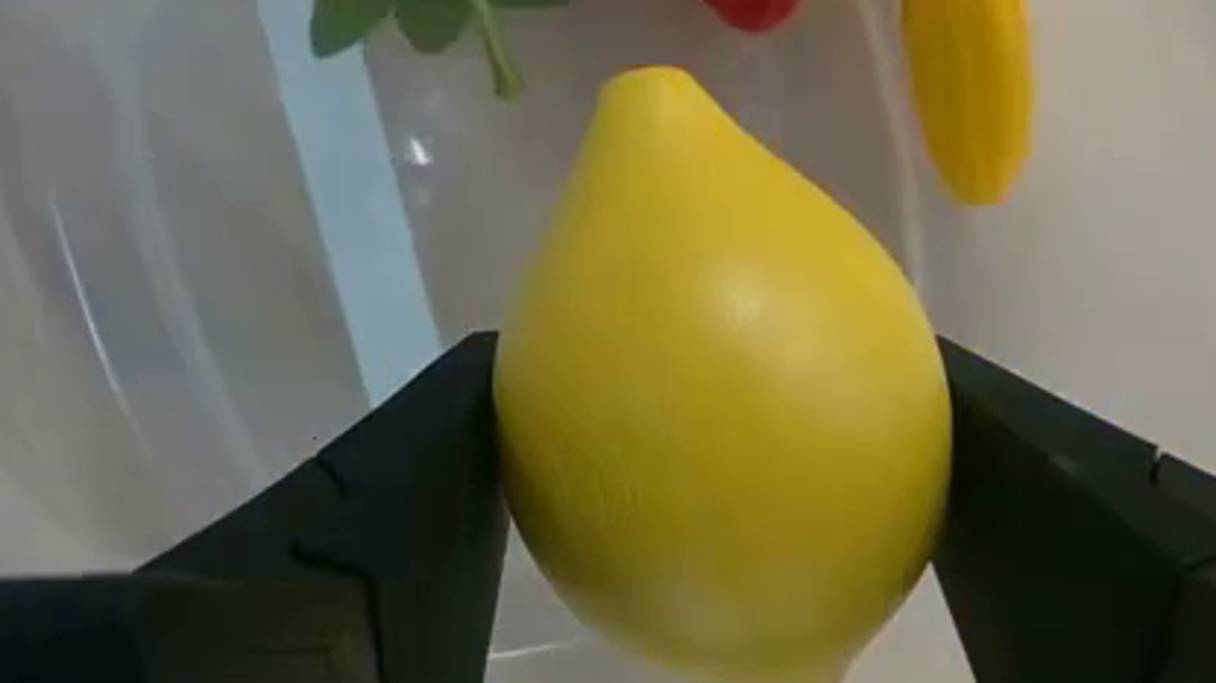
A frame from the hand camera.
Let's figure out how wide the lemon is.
4.4cm

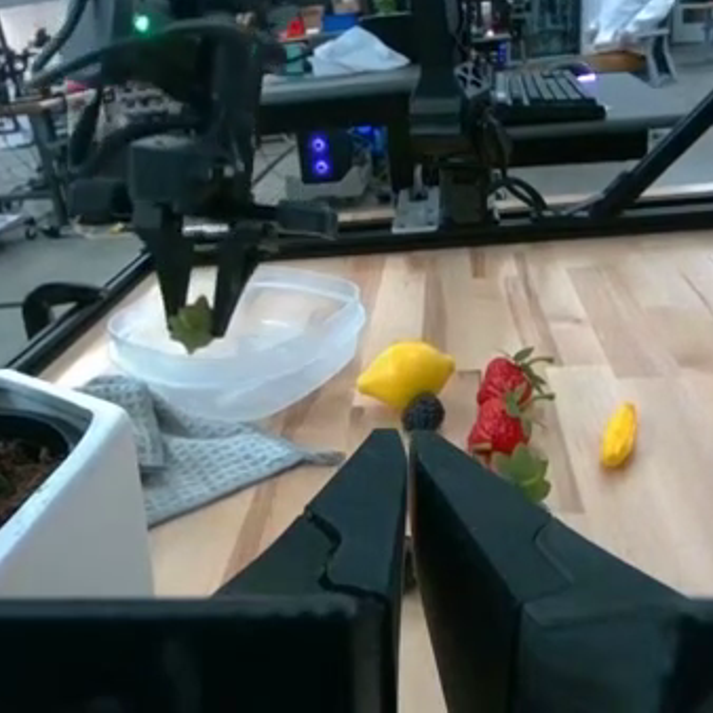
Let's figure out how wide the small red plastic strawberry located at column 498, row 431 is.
3.4cm

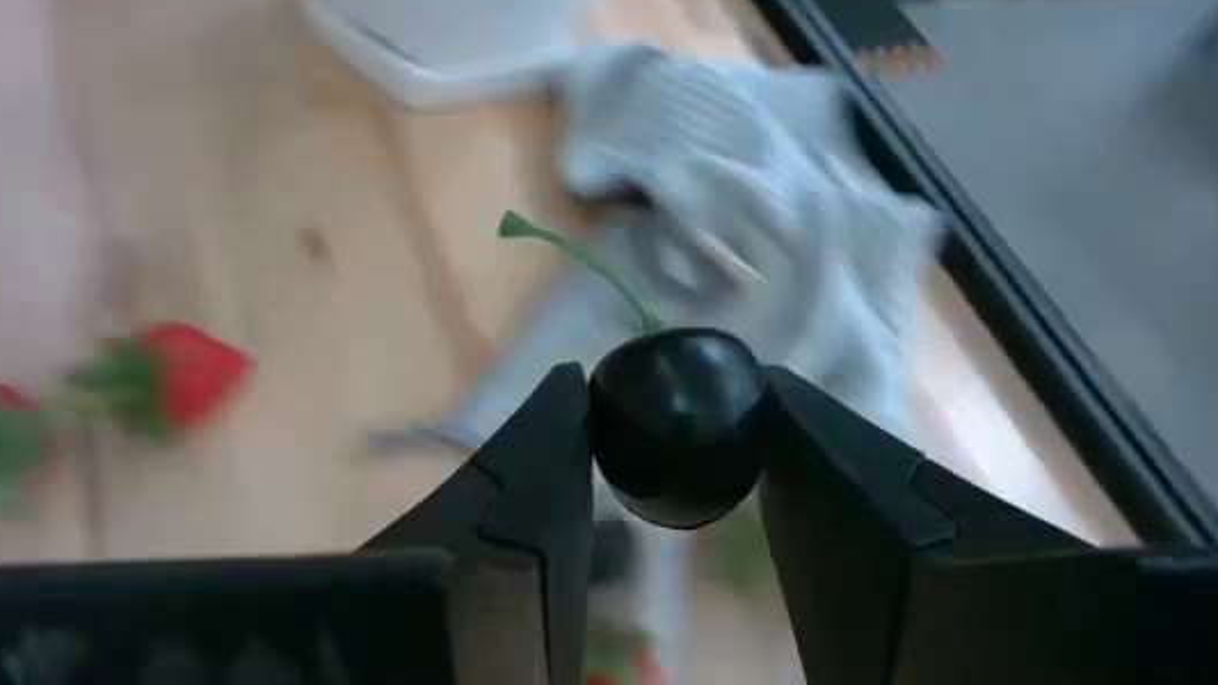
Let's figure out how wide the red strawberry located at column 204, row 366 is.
2.4cm

